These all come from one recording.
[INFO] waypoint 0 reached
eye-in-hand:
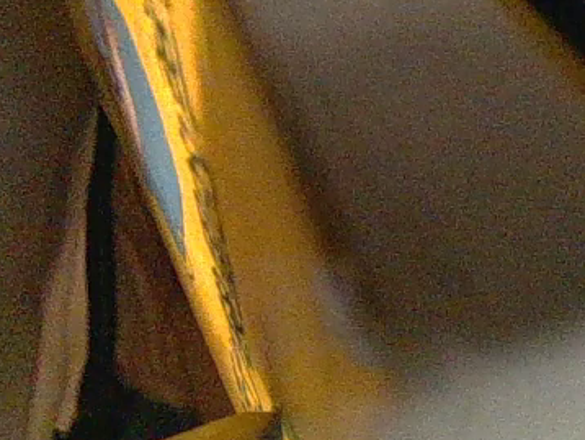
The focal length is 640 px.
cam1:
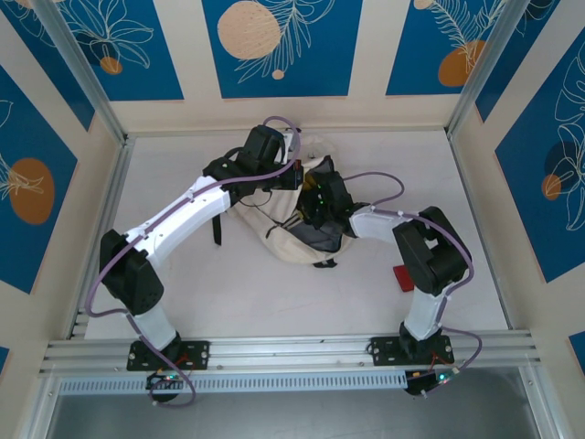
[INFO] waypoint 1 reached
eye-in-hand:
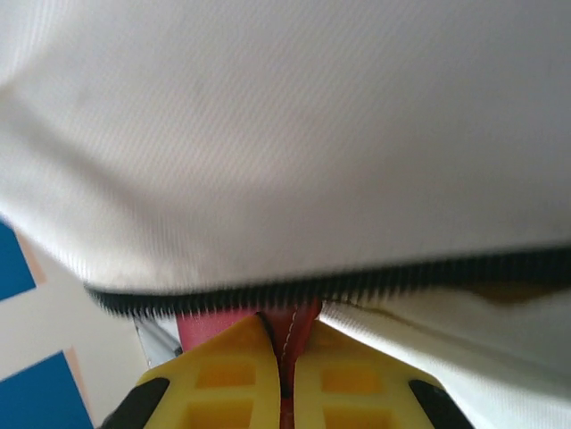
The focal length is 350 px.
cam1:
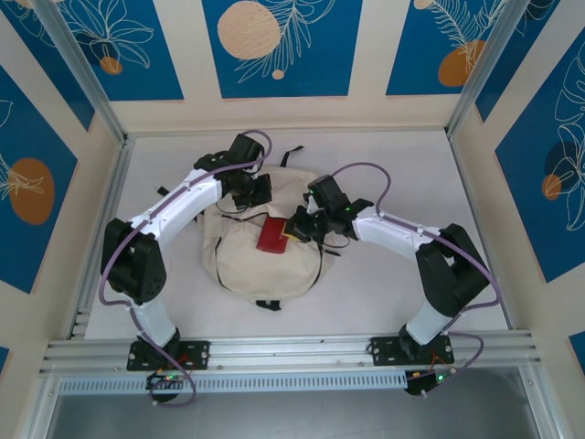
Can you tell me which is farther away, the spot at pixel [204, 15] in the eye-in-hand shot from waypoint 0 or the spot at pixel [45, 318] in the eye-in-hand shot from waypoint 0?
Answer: the spot at pixel [45, 318] in the eye-in-hand shot from waypoint 0
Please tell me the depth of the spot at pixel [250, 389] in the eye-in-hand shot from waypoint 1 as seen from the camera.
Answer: approx. 6.1 cm
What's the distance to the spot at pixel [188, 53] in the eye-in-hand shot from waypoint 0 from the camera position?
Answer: approx. 9.7 cm
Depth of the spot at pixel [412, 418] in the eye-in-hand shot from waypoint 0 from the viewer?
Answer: approx. 5.3 cm
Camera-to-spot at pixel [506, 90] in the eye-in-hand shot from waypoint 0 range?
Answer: approx. 6.0 cm
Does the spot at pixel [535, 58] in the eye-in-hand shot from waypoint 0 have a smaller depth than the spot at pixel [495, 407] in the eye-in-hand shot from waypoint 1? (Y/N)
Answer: Y
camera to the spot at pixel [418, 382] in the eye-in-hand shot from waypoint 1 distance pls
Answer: approx. 6.3 cm
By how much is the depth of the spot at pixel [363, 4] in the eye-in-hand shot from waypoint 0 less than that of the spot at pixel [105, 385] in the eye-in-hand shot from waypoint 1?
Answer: 59.6 cm
